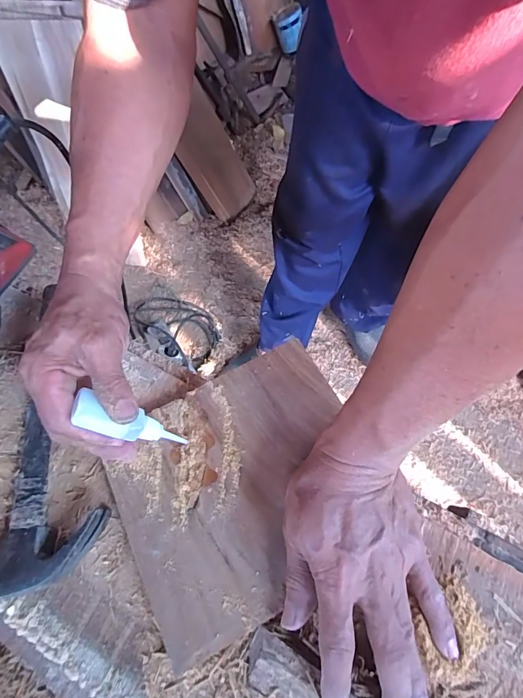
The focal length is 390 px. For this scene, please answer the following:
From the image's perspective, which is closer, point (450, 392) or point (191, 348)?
point (450, 392)

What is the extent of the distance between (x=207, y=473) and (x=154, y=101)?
0.986ft

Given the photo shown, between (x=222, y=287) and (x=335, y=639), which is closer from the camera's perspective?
(x=335, y=639)

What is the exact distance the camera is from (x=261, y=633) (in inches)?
10.57

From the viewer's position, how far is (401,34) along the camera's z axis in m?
0.270

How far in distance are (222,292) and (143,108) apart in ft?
2.912

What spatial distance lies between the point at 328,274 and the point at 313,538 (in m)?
0.639

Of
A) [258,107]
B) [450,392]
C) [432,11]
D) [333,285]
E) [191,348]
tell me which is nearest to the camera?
[450,392]

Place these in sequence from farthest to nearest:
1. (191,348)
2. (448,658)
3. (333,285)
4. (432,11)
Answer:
1. (191,348)
2. (333,285)
3. (448,658)
4. (432,11)

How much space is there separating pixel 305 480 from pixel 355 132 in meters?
0.459

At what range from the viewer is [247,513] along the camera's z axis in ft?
0.990

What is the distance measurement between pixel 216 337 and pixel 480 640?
911 millimetres

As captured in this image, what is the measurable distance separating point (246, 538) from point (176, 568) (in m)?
0.054

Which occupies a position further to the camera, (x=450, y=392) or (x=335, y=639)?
(x=335, y=639)

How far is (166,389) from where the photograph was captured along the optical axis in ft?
1.219

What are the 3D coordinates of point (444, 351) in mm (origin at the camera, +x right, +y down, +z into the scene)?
(87, 1, 185)

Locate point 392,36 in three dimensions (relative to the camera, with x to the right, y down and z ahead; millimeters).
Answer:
(95, -227, 284)

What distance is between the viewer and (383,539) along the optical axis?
254mm

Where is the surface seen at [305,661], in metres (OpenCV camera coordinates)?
(0.029, 0.206, 0.258)

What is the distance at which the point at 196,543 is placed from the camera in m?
0.294

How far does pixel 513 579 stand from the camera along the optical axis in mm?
281

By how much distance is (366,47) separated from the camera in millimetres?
337

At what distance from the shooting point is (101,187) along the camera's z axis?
30.1cm
